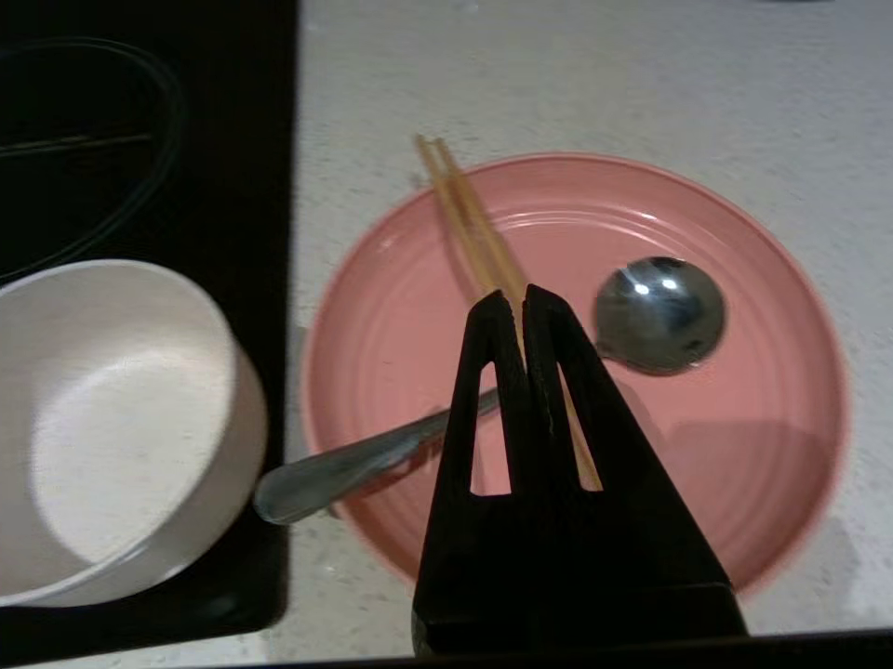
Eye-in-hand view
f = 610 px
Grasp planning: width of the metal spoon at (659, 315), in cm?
The breadth of the metal spoon at (659, 315) is about 5.2 centimetres.
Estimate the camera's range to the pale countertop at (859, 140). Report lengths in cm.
The distance between the lens and the pale countertop at (859, 140) is 31.2 centimetres.
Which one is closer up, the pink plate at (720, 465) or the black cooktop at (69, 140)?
Of the pink plate at (720, 465) and the black cooktop at (69, 140), the one in front from the camera's view is the pink plate.
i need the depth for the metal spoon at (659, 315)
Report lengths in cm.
In camera coordinates, the metal spoon at (659, 315) has a depth of 24.3 centimetres.
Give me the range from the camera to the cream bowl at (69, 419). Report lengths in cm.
The estimated depth of the cream bowl at (69, 419) from the camera is 24.5 centimetres.
